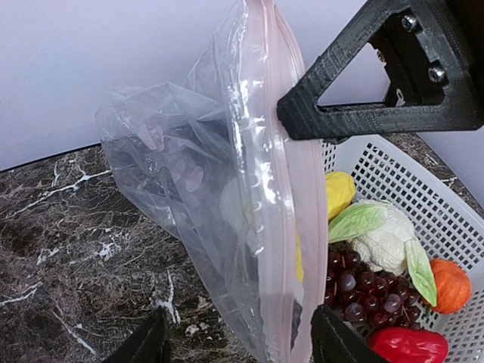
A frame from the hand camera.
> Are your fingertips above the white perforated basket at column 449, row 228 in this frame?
no
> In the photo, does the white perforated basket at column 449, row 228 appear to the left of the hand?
no
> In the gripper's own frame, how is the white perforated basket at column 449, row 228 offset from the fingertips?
right 29.6 cm; down 8.3 cm; forward 16.3 cm
